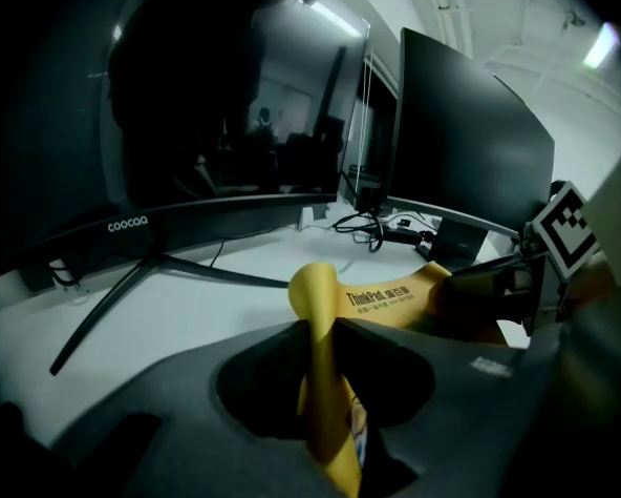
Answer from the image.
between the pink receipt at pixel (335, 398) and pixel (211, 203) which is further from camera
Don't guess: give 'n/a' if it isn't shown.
n/a

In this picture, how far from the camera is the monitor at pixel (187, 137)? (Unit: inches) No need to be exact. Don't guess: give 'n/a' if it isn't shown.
4 inches.

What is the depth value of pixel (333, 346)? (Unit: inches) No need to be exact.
4 inches.

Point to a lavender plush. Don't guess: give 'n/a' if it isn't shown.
n/a

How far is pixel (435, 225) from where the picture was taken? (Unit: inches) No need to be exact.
27 inches.

